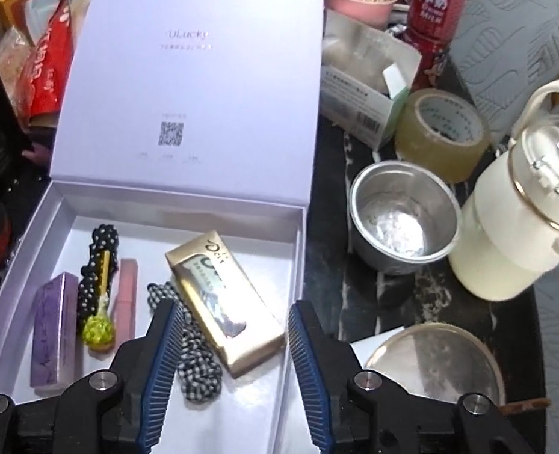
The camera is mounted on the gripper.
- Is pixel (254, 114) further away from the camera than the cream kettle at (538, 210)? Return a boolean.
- True
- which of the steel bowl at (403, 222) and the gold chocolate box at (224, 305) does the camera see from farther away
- The steel bowl
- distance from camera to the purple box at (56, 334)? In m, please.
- About 0.224 meters
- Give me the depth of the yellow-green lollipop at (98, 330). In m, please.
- About 0.242 meters
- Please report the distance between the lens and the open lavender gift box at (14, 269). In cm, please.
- About 23.5 centimeters
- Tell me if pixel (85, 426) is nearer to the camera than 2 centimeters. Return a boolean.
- False
